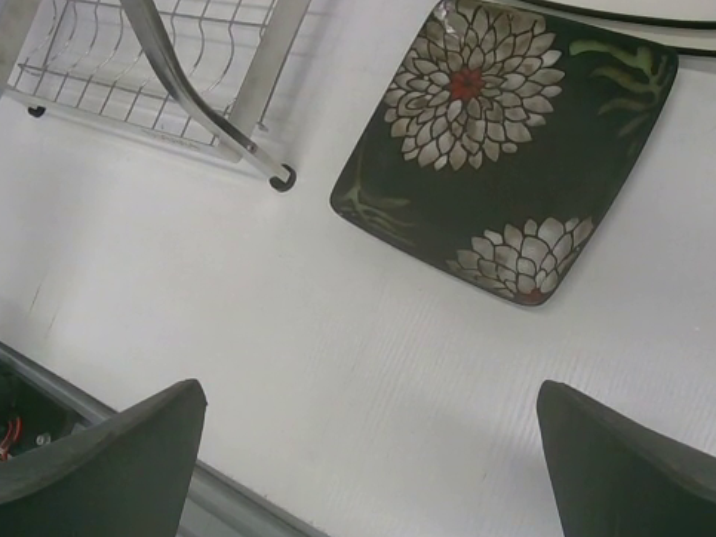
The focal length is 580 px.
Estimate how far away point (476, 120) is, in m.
0.429
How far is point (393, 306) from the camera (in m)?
0.439
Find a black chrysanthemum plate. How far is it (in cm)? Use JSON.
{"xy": [503, 141], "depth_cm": 41.7}
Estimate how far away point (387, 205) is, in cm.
43.9
